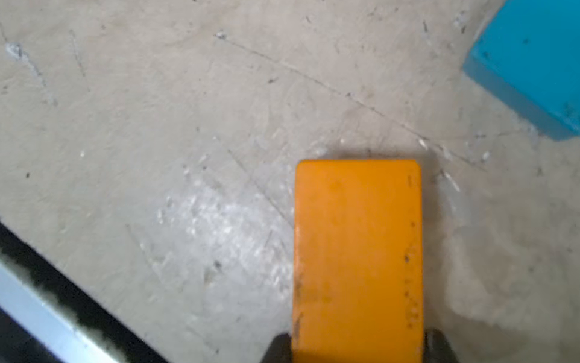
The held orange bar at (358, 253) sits 0.09 m from the camera.
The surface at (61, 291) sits 0.13 m from the camera.
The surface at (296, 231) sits 0.09 m from the camera.
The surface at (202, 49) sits 0.12 m from the camera.
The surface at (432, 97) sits 0.10 m from the camera.
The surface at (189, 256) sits 0.12 m from the camera.
